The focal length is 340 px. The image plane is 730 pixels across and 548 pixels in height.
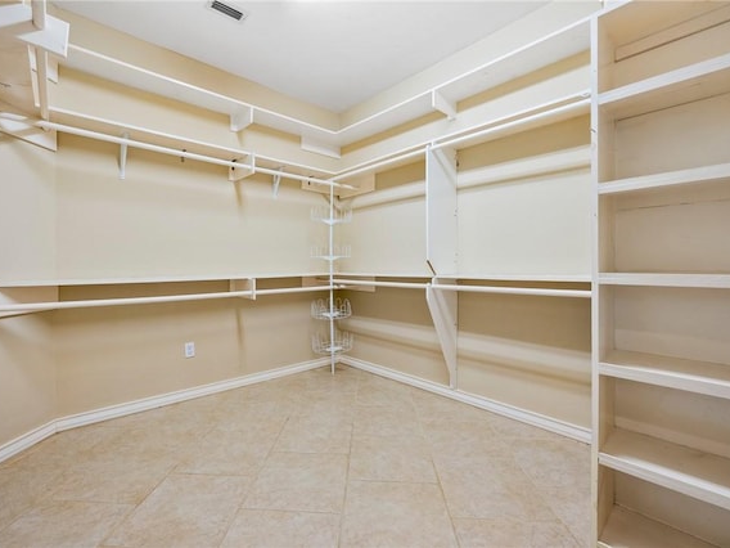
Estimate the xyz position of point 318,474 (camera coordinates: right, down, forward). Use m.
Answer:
(-0.24, 1.00, 1.68)

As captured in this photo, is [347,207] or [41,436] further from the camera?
[347,207]

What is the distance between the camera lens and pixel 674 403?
1.29m

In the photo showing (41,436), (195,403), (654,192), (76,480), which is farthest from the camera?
(195,403)

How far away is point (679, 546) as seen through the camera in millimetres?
1194

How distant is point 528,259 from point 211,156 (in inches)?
99.0

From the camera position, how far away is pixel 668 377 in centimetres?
110

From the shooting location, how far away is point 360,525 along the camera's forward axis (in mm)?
1348

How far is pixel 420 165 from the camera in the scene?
2.91 m

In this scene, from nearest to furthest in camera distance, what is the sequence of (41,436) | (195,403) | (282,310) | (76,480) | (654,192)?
(654,192), (76,480), (41,436), (195,403), (282,310)

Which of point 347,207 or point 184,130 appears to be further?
point 347,207

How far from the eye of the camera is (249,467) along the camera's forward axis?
172cm

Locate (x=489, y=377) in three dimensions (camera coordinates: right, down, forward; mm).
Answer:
(890, 748, 2479)

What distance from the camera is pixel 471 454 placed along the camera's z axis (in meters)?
1.88

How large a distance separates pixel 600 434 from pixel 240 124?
300cm

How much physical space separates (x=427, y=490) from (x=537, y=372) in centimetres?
113

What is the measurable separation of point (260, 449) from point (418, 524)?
0.97 metres

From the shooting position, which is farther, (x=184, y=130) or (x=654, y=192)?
(x=184, y=130)

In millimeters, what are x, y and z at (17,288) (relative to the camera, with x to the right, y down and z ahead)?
(-1904, 81, 1761)

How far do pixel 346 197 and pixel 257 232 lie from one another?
104cm

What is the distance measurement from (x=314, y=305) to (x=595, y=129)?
2596 mm

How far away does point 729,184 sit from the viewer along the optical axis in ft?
3.86

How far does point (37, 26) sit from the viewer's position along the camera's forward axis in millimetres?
1175
